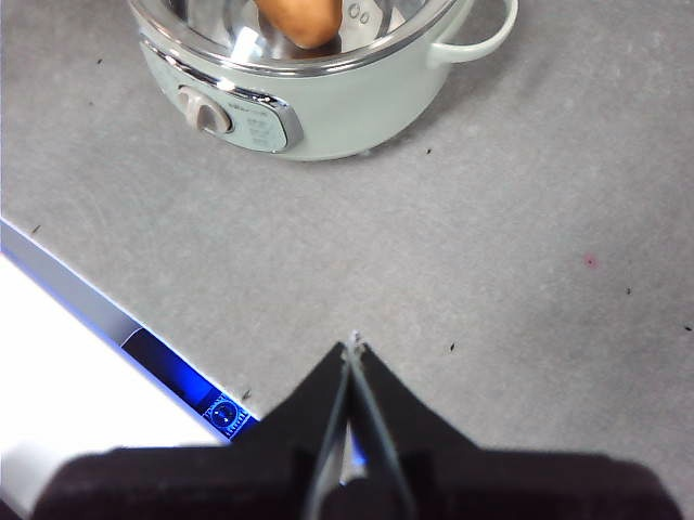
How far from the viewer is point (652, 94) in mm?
435

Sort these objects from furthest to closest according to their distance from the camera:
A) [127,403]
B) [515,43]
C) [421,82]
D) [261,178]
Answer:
1. [515,43]
2. [261,178]
3. [127,403]
4. [421,82]

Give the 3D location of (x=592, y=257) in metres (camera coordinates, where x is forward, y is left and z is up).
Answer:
(0.401, -0.193, 0.001)

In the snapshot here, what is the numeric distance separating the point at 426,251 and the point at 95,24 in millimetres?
362

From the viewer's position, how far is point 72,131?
420mm

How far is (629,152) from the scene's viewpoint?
0.422 metres

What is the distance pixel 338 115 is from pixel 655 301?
11.44 inches

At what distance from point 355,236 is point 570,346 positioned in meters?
0.191

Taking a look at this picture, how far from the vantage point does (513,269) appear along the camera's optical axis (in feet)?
1.308

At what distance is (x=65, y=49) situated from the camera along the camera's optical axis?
438mm

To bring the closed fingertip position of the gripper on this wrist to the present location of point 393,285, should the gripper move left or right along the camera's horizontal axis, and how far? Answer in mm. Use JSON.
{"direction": "right", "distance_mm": 30}

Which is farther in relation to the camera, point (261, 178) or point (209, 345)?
point (261, 178)

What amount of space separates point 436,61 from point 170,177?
0.236 meters

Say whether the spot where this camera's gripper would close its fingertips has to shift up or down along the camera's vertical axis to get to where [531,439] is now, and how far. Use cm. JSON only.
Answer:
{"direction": "down", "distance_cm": 11.0}

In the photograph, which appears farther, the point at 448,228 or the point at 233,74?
the point at 448,228

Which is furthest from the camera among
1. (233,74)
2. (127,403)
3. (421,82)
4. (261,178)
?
(261,178)

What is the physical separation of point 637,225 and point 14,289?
509 mm

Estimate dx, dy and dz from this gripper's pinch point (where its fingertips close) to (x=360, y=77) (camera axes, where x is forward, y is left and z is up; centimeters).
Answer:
(16.4, -0.3, 13.6)

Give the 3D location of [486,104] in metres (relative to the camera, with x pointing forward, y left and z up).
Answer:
(0.432, -0.115, 0.136)

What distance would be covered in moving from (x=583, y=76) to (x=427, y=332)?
271mm

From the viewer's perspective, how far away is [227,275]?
394 millimetres

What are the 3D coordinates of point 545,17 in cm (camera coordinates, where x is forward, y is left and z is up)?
(45.2, -17.5, 22.2)

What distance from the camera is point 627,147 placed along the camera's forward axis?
423mm

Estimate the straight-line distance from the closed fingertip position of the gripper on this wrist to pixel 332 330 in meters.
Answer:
0.255

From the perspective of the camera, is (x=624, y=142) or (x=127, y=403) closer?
(x=127, y=403)

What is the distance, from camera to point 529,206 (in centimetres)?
41.1

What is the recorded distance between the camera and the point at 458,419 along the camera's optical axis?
371 millimetres
